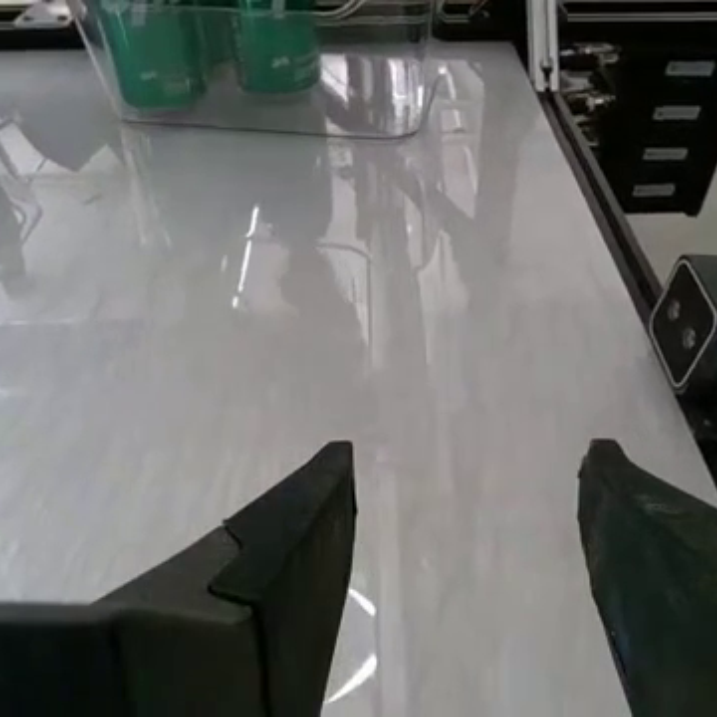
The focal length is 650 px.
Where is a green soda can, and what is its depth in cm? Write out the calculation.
Location: (277, 38)
Edge pixels: (238, 46), (317, 46)
Size in pixels = 317 - 238 = 79 px
Real size: about 5.3 cm
Depth = focal length * real size / size in pixels = 650 * 5.3 / 79 = 43.6 cm
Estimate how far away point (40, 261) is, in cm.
35.6
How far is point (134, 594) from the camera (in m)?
0.06
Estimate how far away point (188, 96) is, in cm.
45.8
